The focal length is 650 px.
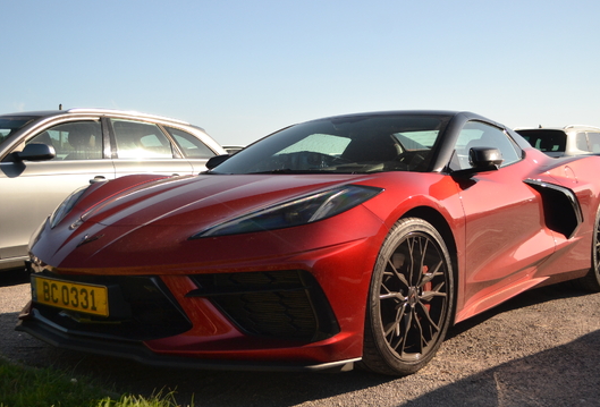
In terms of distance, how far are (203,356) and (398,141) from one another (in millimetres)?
1779

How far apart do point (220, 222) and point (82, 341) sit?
0.73 meters

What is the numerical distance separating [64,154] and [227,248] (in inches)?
139

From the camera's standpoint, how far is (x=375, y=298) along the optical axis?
2730mm

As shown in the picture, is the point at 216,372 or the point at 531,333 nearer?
the point at 216,372

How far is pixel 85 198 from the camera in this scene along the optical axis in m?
3.57

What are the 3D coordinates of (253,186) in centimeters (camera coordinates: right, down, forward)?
(-22, -8, 313)

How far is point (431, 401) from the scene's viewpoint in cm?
266

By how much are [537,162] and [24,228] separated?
380 cm

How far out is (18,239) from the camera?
504 centimetres

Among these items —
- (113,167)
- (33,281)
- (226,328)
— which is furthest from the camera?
(113,167)

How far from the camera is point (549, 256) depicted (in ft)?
13.7

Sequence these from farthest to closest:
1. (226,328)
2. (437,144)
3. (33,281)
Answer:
(437,144) → (33,281) → (226,328)

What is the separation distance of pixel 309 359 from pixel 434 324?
0.85m

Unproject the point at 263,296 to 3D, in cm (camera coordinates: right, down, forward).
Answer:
(-14, 36, 255)

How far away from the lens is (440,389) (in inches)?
111

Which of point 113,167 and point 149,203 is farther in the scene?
point 113,167

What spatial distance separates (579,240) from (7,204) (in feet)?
13.7

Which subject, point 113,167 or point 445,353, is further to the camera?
point 113,167

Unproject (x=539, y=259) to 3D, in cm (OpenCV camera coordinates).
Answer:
(149, 35, 404)

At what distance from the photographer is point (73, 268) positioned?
273 centimetres

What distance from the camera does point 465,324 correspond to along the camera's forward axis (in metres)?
3.96

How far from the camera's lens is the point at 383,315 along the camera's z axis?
2.88 m
